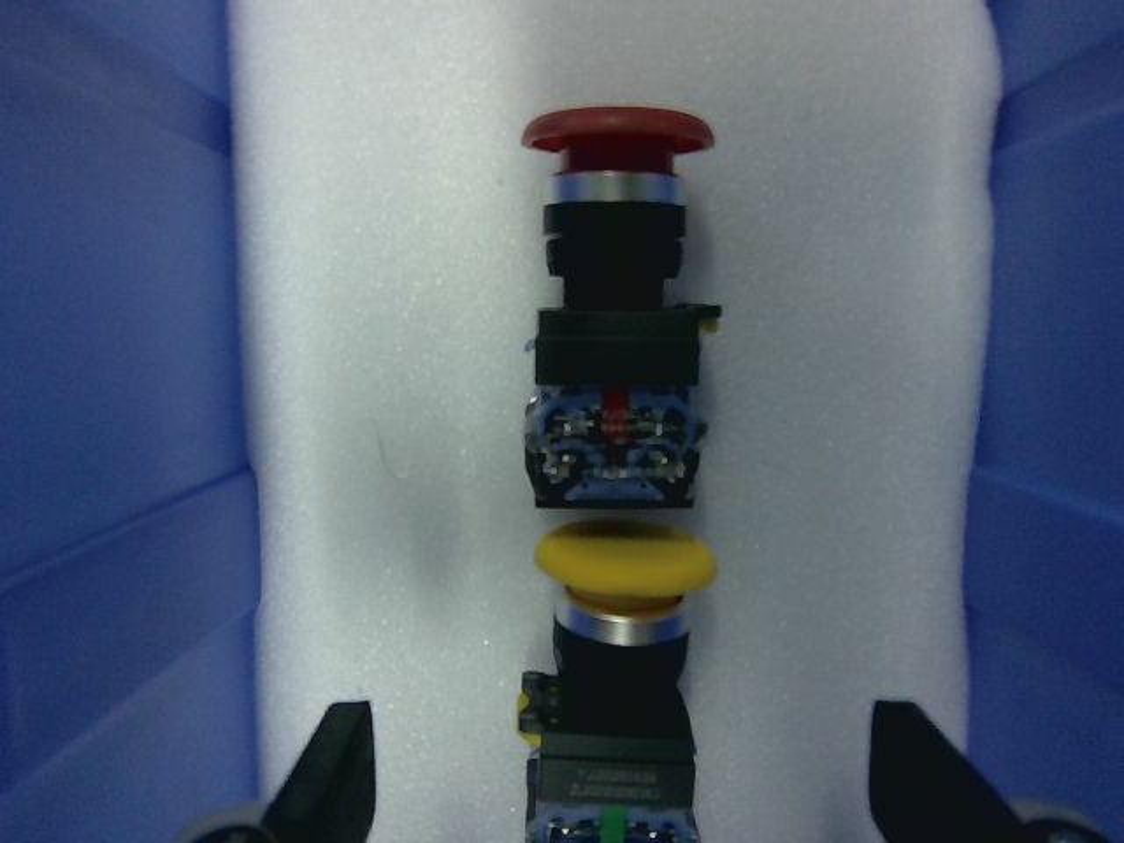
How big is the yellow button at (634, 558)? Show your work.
True size ≈ 3.9 cm
Opposite edges: (536, 558), (713, 558)
Apparent size = 713 - 536 = 177 px
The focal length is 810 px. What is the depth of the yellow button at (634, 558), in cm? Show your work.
Distance = focal length · true size / apparent size = 810 · 3.9 / 177 = 17.8 cm
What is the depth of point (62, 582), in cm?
13.1
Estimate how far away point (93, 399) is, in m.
0.141
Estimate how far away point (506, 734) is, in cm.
20.6
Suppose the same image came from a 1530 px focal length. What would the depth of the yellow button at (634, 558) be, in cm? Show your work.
Distance = focal length · true size / apparent size = 1530 · 3.9 / 177 = 33.7 cm
